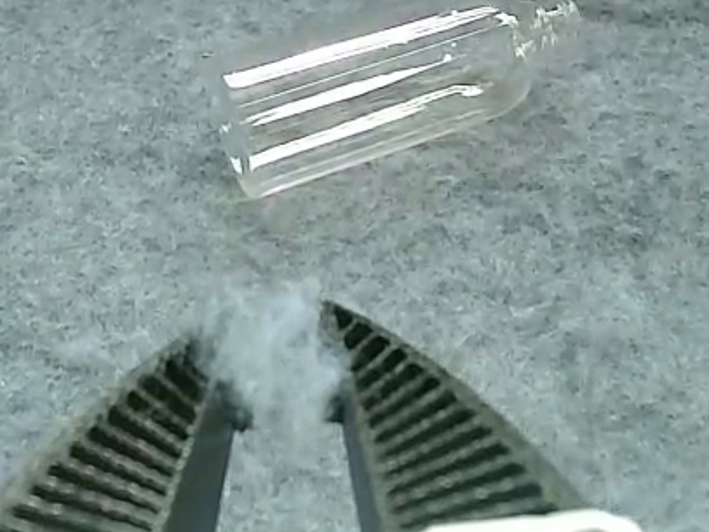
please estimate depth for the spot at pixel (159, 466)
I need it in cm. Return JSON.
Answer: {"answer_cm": 9.9}
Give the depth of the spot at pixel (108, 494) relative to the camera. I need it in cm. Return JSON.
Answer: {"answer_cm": 9.3}
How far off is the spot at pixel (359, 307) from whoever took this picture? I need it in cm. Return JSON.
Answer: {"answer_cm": 22.1}
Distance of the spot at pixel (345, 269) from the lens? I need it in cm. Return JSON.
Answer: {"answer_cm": 22.6}
